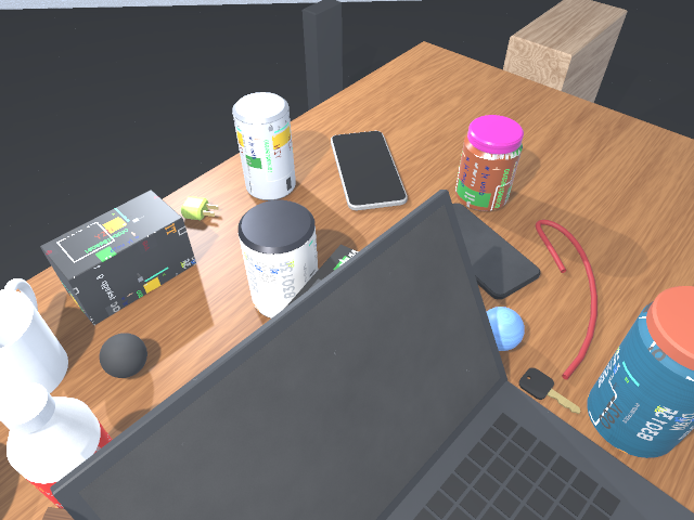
**Question:** Can you estimate how far the jar at pixel (489, 163) is from the box at pixel (120, 255)?
**Answer:** 16.4 inches.

**Question:** Can you estimate how far pixel (506, 285) is from the phone at pixel (493, 257)?
**Answer:** 1.7 inches.

**Question:** Can you estimate how far pixel (457, 511) is from pixel (209, 432)?
**Answer:** 8.8 inches.

**Question:** Can you estimate how far pixel (27, 332) is from pixel (352, 107)?
**Answer:** 22.4 inches.

**Question:** Can you estimate how far pixel (347, 385) is from pixel (676, 369)?
**Answer:** 9.2 inches.

**Question:** the depth at the jar at pixel (489, 163)?
**Answer:** 24.9 inches.

